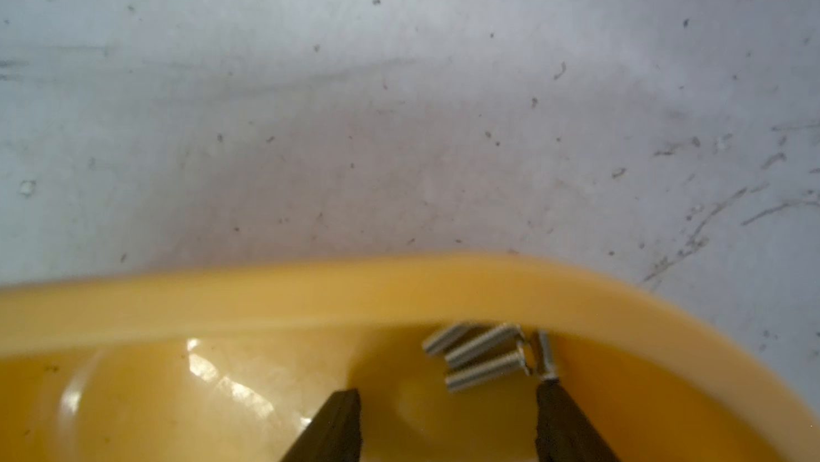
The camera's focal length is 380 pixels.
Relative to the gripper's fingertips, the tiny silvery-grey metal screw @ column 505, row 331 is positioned 1.5cm right, 1.3cm up and 1.2cm forward.
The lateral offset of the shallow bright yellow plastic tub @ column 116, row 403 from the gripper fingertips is 8.6cm left.
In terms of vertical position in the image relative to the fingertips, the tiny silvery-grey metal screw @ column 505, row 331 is further up.
